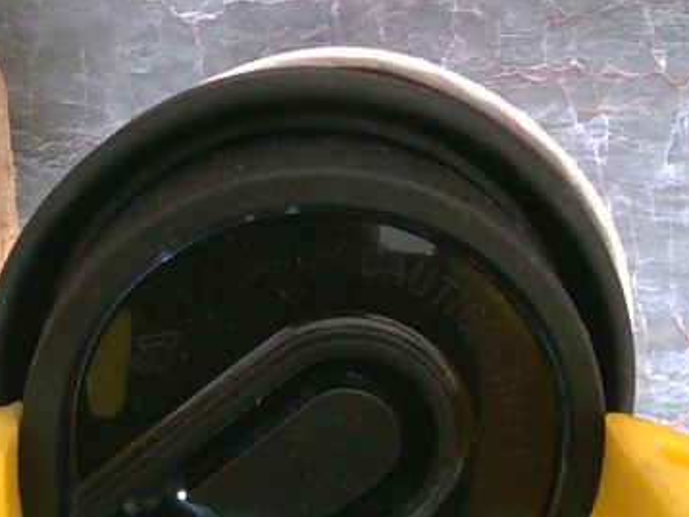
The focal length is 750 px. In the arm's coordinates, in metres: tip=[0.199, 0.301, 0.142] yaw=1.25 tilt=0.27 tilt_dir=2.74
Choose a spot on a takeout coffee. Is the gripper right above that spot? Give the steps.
Takeout coffee: at (306, 356)
Spot straight below the gripper: (326, 457)
Offset right in the picture ≈ -0.003 m
Offset up in the picture ≈ 0.016 m
Picture right, in the arm's axes = (cos(yaw), sin(yaw)) = (cos(1.25), sin(1.25)) = (0.315, 0.949)
Picture up, in the arm's axes = (-sin(yaw), cos(yaw)) = (-0.949, 0.315)
Move = offset right × picture right + offset up × picture up = -0.003 × (0.315, 0.949) + 0.016 × (-0.949, 0.315) = (-0.016, 0.002) m
New position = tip + move = (0.199, 0.301) + (-0.016, 0.002) = (0.183, 0.303) m
Length of the move = √((-0.016)² + 0.002²) = 0.016 m
Lined up (within 0.02 m)? 0.016 < 0.02, so yes
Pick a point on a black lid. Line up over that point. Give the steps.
Black lid: at (183, 277)
Spot straight below the gripper: (326, 457)
Offset right in the picture ≈ -0.017 m
Offset up in the picture ≈ 0.025 m
Picture right, in the arm's axes = (cos(yaw), sin(yaw)) = (cos(1.25), sin(1.25)) = (0.315, 0.949)
Picture up, in the arm's axes = (-sin(yaw), cos(yaw)) = (-0.949, 0.315)
Move = offset right × picture right + offset up × picture up = -0.017 × (0.315, 0.949) + 0.025 × (-0.949, 0.315) = (-0.029, -0.008) m
New position = tip + move = (0.199, 0.301) + (-0.029, -0.008) = (0.170, 0.293) m
Length of the move = √((-0.029)² + (-0.008)²) = 0.030 m
Lined up before the move (within 0.02 m)? 0.030 ≥ 0.02, so no
